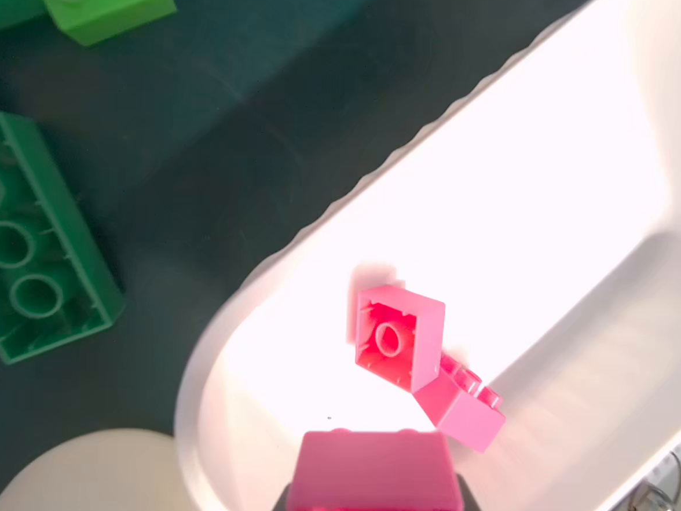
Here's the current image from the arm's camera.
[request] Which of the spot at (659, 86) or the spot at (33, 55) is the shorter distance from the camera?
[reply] spot at (33, 55)
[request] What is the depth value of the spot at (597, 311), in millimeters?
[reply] 200
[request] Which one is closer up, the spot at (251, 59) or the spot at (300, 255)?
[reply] spot at (300, 255)
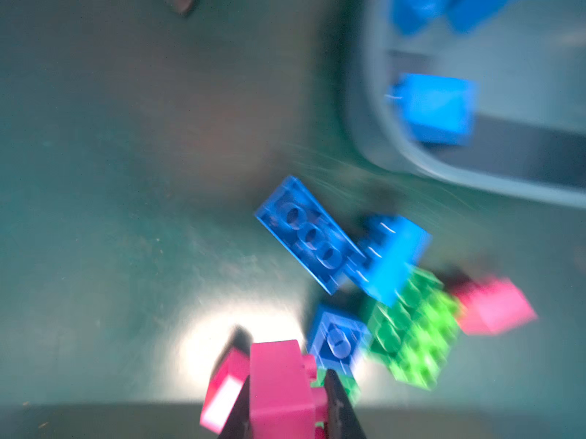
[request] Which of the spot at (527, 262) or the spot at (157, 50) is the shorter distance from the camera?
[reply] spot at (157, 50)
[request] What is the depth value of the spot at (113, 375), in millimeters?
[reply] 166
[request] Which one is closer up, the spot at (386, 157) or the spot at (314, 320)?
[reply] spot at (386, 157)
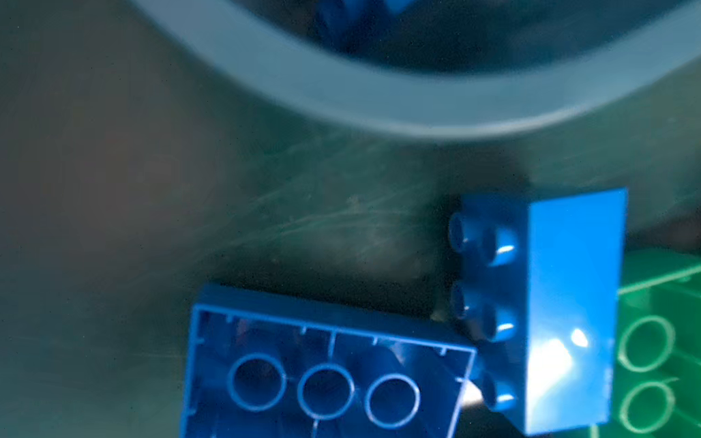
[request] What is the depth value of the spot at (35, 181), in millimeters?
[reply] 103
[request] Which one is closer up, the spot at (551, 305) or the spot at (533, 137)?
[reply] spot at (551, 305)
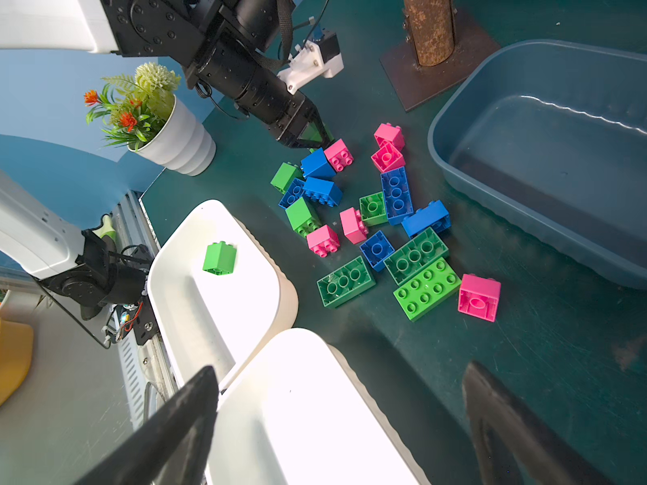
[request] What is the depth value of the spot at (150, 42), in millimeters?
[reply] 246
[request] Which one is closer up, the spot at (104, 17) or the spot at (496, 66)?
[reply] spot at (104, 17)
